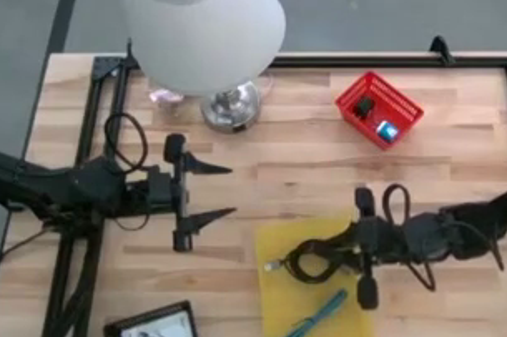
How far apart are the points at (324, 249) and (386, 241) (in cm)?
11.0
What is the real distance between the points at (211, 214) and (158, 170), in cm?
11.3
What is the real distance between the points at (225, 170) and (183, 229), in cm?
11.3
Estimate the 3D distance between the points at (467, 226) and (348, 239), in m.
0.18
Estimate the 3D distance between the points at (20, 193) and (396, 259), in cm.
61.4
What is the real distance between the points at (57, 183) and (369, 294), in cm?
50.3
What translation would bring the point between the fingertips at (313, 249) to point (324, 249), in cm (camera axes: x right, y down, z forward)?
1.8, -0.3, -1.4
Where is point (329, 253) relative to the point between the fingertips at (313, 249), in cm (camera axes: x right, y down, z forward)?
2.6, 0.1, -2.0
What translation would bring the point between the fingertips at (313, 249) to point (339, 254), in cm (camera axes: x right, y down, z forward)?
4.1, 0.2, -2.8
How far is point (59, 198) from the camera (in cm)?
80.5
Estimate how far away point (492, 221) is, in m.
0.77
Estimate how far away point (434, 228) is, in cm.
73.5
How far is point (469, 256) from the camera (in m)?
0.78
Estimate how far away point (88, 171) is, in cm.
75.6
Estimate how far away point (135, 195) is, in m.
0.81
